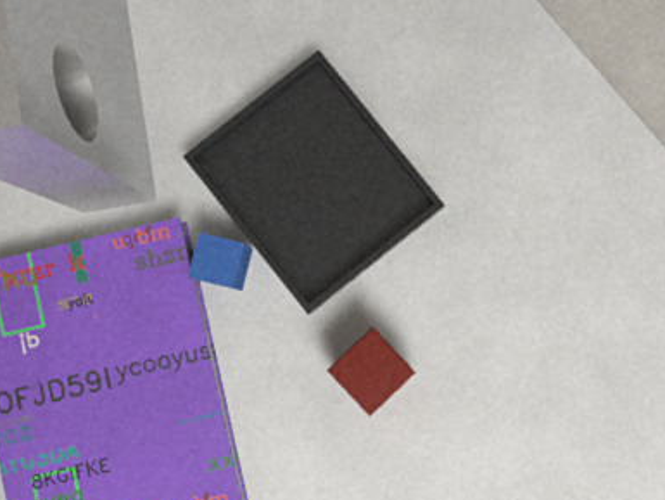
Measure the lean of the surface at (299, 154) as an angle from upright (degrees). 90 degrees
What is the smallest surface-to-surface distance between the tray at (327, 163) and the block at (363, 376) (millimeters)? 26mm
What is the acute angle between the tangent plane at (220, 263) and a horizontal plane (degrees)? 0 degrees
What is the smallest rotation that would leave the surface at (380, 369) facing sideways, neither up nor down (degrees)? 90 degrees
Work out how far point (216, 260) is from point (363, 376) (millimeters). 96mm
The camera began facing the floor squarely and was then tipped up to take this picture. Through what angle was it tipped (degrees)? 8 degrees
